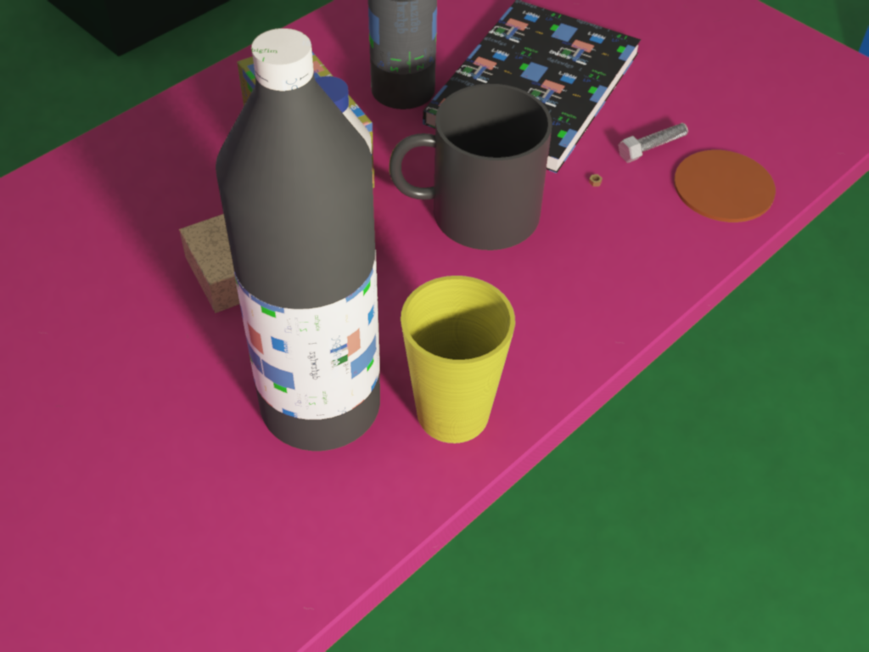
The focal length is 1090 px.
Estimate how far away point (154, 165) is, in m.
0.952
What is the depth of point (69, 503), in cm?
74.0
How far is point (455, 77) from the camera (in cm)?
100.9
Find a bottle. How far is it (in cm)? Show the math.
Location: (303, 250)
Edge pixels: (229, 242), (374, 237)
Size in pixels = sqrt((374 - 229)^2 + (242 - 237)^2) = 145 px
True size ≈ 8.4 cm
Depth = focal length * true size / size in pixels = 1090 * 8.4 / 145 = 63.1 cm
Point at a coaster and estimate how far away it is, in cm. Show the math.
Location: (725, 186)
Edge pixels: (676, 173), (773, 198)
Size in pixels = sqrt((773 - 676)^2 + (198 - 173)^2) = 100 px
True size ≈ 8.4 cm
Depth = focal length * true size / size in pixels = 1090 * 8.4 / 100 = 91.6 cm
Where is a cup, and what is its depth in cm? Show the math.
Location: (456, 334)
Edge pixels: (405, 344), (501, 371)
Size in pixels = sqrt((501 - 405)^2 + (371 - 344)^2) = 100 px
True size ≈ 6.6 cm
Depth = focal length * true size / size in pixels = 1090 * 6.6 / 100 = 71.9 cm
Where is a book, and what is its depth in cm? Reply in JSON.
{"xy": [547, 69], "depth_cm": 102.0}
